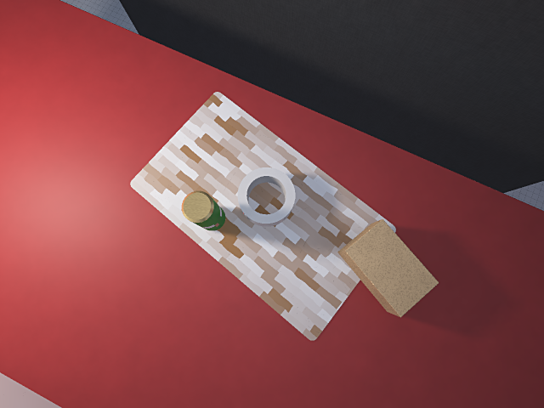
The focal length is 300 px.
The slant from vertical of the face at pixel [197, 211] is 90 deg.
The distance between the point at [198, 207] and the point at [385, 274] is 34.4 centimeters.
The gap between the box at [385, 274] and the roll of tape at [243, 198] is 12.2 centimeters.
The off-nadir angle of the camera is 11 deg.
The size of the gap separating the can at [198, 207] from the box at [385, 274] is 23.5 centimeters.
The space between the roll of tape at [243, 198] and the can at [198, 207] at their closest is 3.5 centimeters.
